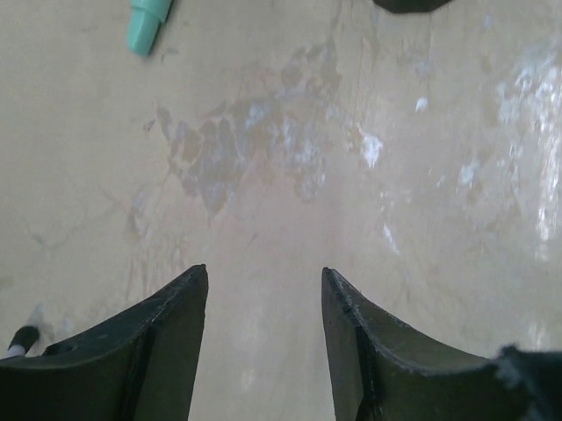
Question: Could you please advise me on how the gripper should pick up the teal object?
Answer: Move toward the top left and close the fingers gently across its narrow sides.

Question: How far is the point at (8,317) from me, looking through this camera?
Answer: 396 millimeters

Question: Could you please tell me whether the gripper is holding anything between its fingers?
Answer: No, nothing is being held.

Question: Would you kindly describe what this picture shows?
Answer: Two black gripper fingers reach over a worn, blotchy, greyish-beige surface, with a teal object and a dark object partly visible at the top edge and a small dark-tipped item at the lower left.

